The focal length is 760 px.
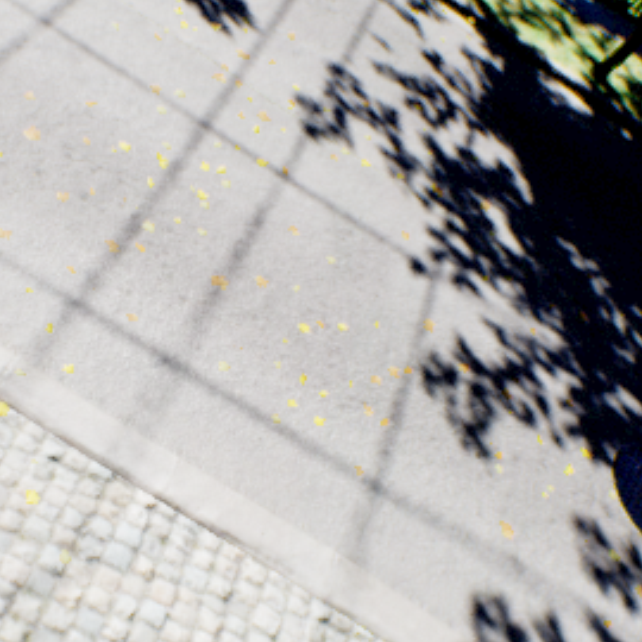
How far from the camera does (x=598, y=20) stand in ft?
45.5

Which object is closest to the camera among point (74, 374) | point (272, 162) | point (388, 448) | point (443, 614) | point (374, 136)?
point (74, 374)

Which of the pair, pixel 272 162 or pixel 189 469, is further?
pixel 272 162

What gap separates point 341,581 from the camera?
544 cm

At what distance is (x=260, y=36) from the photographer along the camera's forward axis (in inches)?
345

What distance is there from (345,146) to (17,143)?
144 inches

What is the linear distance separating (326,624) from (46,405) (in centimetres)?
242

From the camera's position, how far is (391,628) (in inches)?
215

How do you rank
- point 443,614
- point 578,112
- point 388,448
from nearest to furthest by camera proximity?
point 443,614 < point 388,448 < point 578,112

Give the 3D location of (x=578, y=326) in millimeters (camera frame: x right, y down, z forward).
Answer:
(2601, 98, 8827)

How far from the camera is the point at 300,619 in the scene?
507 centimetres

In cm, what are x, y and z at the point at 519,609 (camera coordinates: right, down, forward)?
(146, 224, 621)

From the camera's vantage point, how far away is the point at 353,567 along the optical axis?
219 inches

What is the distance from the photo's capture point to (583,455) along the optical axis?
7658mm

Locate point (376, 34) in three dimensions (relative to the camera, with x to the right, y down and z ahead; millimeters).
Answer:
(589, -3563, 10151)

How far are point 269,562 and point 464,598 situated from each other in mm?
1664

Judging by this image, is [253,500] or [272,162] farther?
[272,162]

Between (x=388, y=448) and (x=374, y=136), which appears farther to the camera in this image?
(x=374, y=136)

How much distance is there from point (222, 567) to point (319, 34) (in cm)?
675

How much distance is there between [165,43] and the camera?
7785 millimetres

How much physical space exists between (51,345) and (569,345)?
18.1ft

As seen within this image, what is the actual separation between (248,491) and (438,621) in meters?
1.69

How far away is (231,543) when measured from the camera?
201 inches
